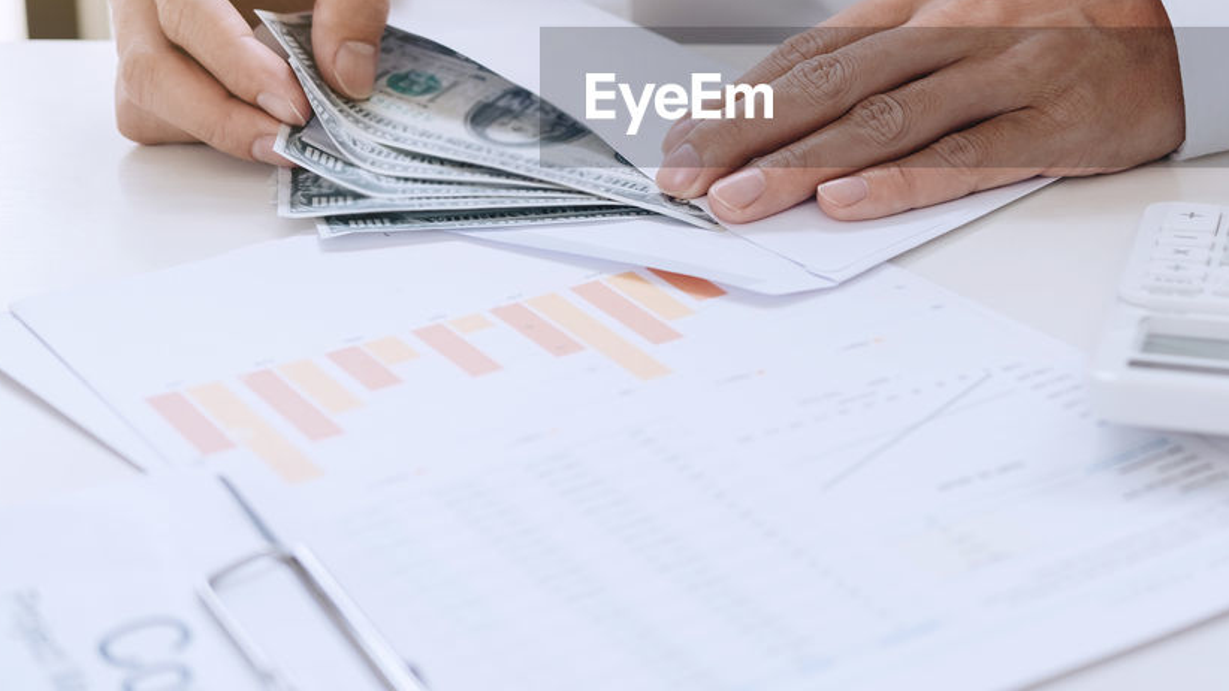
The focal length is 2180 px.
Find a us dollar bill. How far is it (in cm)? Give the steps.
Position in the image: (465, 120)
Edges: (263, 20), (715, 228)
Apparent size = √((715 − 263)² + (228 − 20)²) = 498 px
True size ≈ 16.5 cm
Distance from the camera = focal length × true size / apparent size = 2180 × 16.5 / 498 = 72.2 cm
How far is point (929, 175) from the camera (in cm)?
66.7
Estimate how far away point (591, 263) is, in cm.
62.4
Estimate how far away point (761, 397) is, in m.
0.55
